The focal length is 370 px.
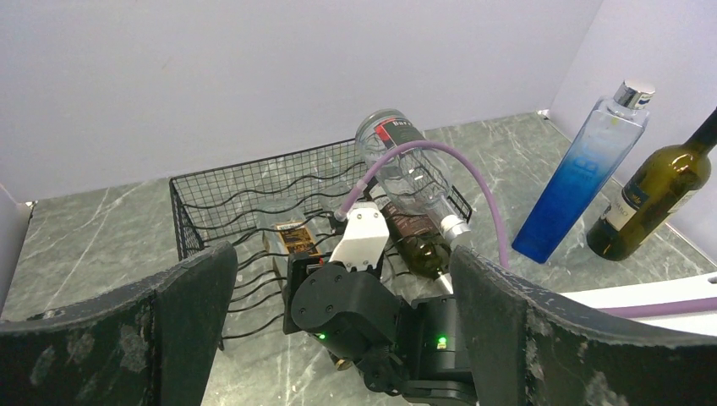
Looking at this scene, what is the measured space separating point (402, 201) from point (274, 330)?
255 millimetres

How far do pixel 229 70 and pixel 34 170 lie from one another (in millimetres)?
381

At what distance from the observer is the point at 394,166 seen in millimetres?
500

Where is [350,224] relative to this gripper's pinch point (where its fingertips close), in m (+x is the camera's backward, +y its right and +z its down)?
(-0.220, -0.001, 0.002)

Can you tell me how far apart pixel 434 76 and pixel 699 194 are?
551 mm

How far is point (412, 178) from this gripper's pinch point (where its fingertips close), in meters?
0.34

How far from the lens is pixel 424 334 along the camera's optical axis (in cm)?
29.8

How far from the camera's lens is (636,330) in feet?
0.21

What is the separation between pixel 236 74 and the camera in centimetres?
62.5

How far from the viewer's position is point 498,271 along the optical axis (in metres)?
0.11

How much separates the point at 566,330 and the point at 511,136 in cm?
87.5

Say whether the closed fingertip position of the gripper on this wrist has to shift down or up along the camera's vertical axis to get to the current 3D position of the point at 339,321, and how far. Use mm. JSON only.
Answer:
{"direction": "down", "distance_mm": 69}

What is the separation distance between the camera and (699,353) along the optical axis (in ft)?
0.15

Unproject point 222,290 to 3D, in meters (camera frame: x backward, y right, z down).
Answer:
(-0.131, -0.048, 0.031)

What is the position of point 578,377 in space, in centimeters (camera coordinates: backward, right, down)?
(-6.6, 4.0, 3.1)

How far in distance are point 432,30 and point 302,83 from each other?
0.877ft

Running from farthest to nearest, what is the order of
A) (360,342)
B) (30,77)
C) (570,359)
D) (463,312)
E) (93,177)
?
1. (93,177)
2. (30,77)
3. (360,342)
4. (463,312)
5. (570,359)

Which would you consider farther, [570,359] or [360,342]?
[360,342]

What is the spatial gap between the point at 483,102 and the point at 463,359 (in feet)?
2.38

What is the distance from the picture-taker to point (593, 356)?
0.201 ft

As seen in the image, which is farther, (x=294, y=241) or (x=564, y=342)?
(x=294, y=241)

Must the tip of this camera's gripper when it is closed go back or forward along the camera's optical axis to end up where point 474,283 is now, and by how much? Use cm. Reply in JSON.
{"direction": "back", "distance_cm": 2.9}

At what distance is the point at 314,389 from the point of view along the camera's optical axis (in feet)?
1.53

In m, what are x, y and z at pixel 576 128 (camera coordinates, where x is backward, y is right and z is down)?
(-0.897, 0.542, -0.189)

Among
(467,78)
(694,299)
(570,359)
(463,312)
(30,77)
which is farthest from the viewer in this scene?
(467,78)

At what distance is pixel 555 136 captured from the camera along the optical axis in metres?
0.87

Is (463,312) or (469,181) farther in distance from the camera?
(469,181)
